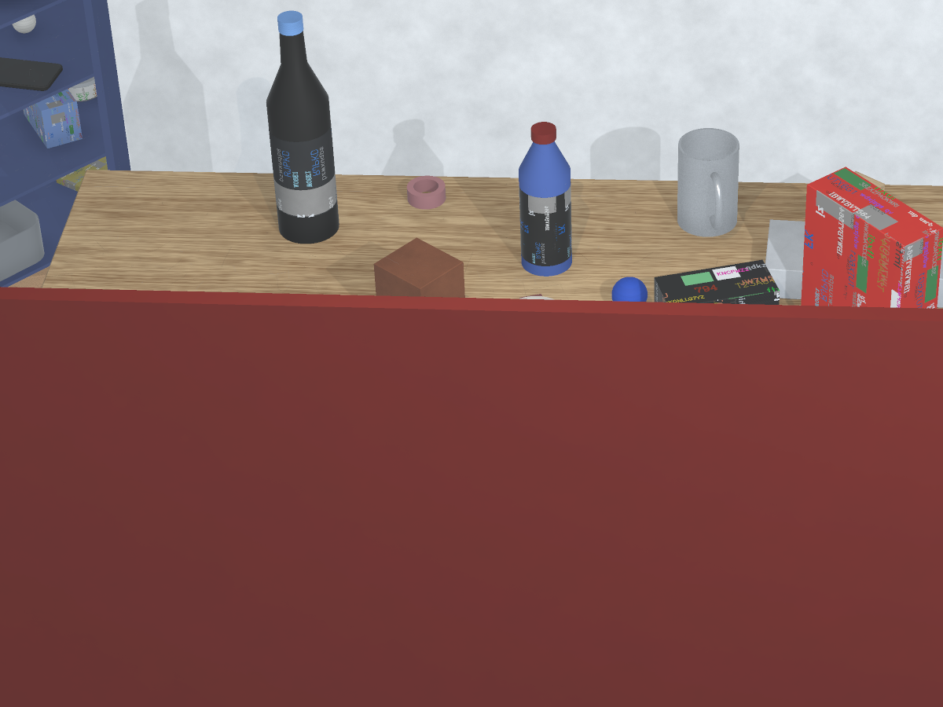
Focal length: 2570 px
How far are the box at (867, 247) and the mug at (707, 181) from each other? (Unit: m) Digits only.
Answer:
0.33
From the camera, how far is the mug at (707, 181)? (Unit: m) Digits only.
Answer:
3.13
how far the surface at (537, 262) from the bottle at (544, 205)
(Unit: m) Digits only.
Answer:
0.09
What's the depth of the bottle at (544, 205) in this frame? (Unit: m) Digits only.
Answer:
3.06
I need to know which of the surface at (186, 274) and the surface at (186, 354) is farther from the camera.
Answer:
surface at (186, 274)
